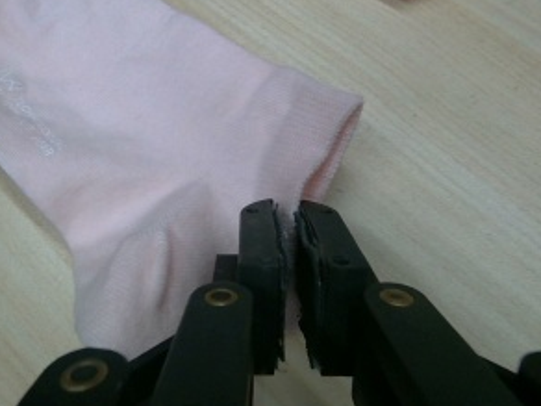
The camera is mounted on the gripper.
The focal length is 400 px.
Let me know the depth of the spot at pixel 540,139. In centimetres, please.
12.5 cm
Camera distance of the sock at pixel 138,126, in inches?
4.5 in
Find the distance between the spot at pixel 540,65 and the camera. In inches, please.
5.2 in
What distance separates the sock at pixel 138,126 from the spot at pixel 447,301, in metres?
0.101 m
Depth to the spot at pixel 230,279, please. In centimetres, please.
8.3 cm
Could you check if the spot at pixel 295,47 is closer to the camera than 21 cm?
yes
